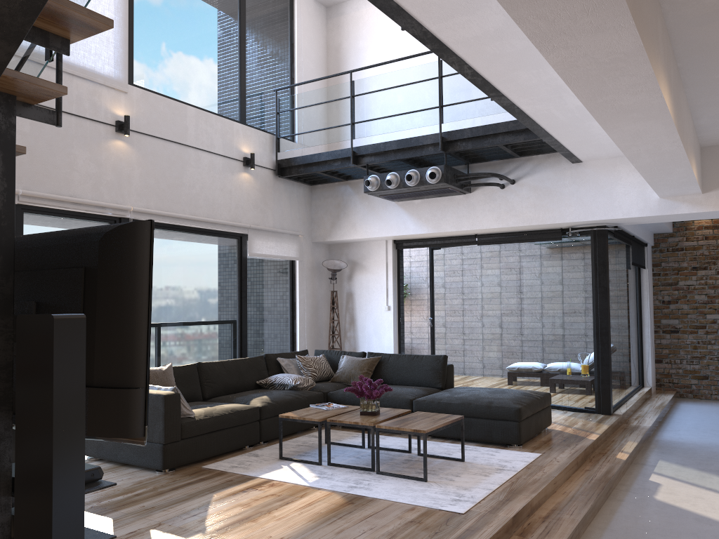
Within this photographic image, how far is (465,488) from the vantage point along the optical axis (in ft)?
13.4

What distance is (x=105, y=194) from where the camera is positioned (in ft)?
18.3

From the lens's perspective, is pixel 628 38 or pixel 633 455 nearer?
pixel 628 38

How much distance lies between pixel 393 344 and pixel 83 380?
6686 millimetres

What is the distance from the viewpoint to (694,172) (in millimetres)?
4892

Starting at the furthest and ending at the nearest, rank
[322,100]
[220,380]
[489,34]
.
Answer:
[322,100]
[220,380]
[489,34]

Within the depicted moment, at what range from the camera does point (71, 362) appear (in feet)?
4.50

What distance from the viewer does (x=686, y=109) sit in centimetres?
437

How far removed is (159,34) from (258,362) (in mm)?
3471

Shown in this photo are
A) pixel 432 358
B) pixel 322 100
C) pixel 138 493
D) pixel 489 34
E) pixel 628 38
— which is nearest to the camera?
pixel 628 38

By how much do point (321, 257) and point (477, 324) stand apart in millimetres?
2245

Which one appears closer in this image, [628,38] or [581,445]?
[628,38]

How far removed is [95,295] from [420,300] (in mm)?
9433

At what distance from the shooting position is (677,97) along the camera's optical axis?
12.3ft

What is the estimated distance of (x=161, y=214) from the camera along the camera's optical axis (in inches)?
238

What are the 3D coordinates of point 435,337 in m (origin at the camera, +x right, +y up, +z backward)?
(1.05, -0.81, -8.60)

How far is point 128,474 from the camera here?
14.9 ft

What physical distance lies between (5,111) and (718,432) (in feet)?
23.5

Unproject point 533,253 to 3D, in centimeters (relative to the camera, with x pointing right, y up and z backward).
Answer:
(209, 31, -746)

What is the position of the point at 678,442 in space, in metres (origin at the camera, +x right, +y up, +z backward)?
(3.21, -1.64, -6.26)

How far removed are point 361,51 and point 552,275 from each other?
390 centimetres

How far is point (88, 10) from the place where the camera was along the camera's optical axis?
2.09 meters
